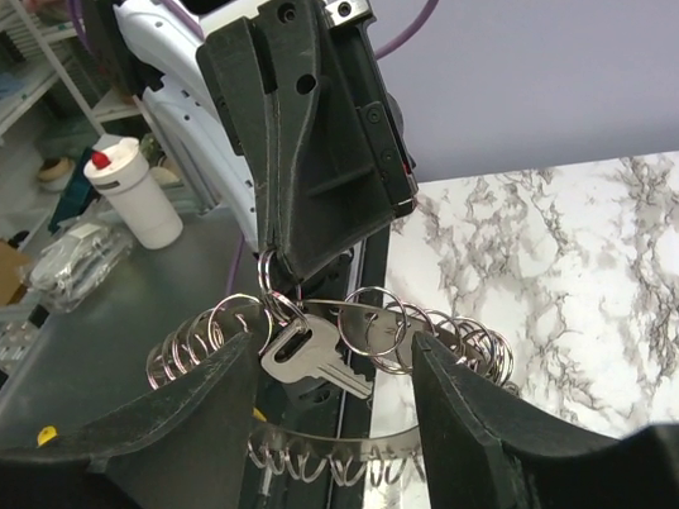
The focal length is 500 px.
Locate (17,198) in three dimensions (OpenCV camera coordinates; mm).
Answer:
(-1692, -293, 2644)

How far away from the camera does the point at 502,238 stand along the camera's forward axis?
65.8cm

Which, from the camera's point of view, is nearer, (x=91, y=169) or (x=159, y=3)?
(x=159, y=3)

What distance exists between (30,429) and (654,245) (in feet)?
2.679

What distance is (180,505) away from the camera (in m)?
0.080

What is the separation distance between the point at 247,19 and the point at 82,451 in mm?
187

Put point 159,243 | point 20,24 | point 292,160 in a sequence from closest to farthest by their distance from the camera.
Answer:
point 292,160 < point 159,243 < point 20,24

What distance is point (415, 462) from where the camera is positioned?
0.478 m

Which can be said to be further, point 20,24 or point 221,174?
point 20,24

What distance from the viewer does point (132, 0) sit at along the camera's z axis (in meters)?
0.402

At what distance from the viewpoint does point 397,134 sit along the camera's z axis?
0.218 meters

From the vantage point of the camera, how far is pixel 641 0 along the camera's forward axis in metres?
0.599

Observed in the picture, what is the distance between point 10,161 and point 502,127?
8.972 feet

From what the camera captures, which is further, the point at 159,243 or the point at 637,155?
the point at 159,243

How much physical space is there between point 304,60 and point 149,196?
0.658m

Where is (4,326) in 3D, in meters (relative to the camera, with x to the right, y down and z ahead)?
(-0.531, 0.114, 0.790)

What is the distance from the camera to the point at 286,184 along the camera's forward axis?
0.551 ft

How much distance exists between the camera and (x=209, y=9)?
231 millimetres

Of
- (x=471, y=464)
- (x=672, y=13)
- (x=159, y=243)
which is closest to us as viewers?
(x=471, y=464)

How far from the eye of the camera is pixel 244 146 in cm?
19.0

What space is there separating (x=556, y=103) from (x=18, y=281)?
2066 millimetres

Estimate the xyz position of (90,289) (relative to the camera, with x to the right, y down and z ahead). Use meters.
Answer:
(-0.397, 0.056, 0.798)
